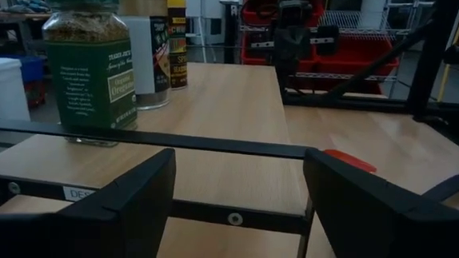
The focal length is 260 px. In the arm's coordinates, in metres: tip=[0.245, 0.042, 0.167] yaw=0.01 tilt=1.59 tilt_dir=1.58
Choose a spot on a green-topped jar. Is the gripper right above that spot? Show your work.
Green-topped jar: at (91, 58)
Where the gripper would land: (237, 220)
Gap right in the picture ≈ -0.090 m
Gap up in the picture ≈ 0.067 m
Picture right, in the arm's axes = (cos(yaw), sin(yaw)) = (cos(0.01), sin(0.01)) = (1.000, 0.010)
Picture up, in the arm's axes = (-sin(yaw), cos(yaw)) = (-0.010, 1.000)
Move = gap right × picture right + gap up × picture up = -0.090 × (1.000, 0.010) + 0.067 × (-0.010, 1.000) = (-0.091, 0.066) m
Target = tip + move = (0.245, 0.042) + (-0.091, 0.066) = (0.154, 0.108) m
Length of the move = √((-0.091)² + 0.066²) = 0.112 m
Lined up (within 0.02 m)? 0.112 ≥ 0.02, so no
